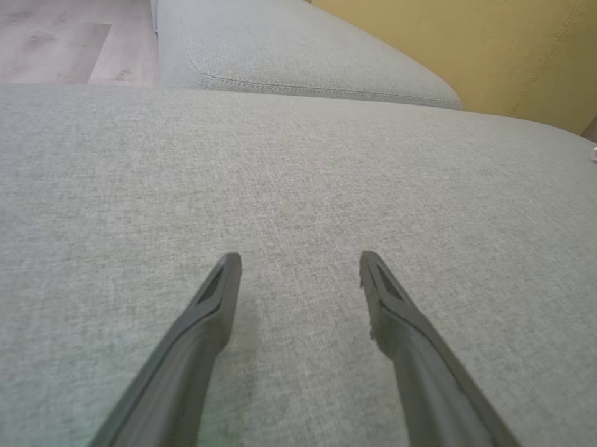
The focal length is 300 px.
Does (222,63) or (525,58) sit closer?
(222,63)

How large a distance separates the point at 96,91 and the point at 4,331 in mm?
196

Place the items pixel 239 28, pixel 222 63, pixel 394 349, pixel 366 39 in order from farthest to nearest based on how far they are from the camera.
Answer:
1. pixel 366 39
2. pixel 239 28
3. pixel 222 63
4. pixel 394 349

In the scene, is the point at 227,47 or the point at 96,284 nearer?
the point at 96,284

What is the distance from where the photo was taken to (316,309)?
109 millimetres

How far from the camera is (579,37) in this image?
51.1 cm

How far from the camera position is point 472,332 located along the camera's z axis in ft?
0.376

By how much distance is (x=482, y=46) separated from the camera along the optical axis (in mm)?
627

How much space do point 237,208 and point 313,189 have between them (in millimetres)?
44

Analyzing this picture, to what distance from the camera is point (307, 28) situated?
62.9 centimetres

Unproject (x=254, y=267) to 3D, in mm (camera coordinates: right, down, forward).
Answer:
(-17, 17, 117)

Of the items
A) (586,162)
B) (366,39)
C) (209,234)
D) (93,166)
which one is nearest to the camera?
(209,234)

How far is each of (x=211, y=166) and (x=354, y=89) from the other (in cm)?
41.4

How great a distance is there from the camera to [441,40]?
71.7 centimetres

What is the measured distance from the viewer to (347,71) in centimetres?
51.7

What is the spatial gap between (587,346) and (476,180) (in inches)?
4.70

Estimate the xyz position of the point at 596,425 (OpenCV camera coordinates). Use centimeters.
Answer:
(10.6, 7.2, 9.8)

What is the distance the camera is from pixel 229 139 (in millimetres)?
189

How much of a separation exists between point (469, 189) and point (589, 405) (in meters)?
0.129

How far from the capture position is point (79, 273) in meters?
0.102

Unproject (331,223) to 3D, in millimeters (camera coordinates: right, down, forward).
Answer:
(16, 0, 144)

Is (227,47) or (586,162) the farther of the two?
(227,47)

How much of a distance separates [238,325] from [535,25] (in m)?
0.740
